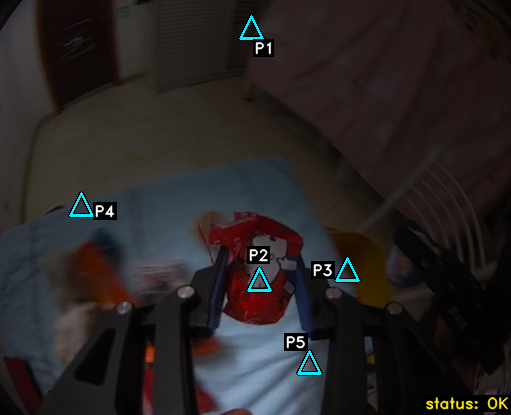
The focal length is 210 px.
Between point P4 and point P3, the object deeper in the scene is point P3.
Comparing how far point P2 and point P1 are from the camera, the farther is point P1.
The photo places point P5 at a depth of 185 mm.
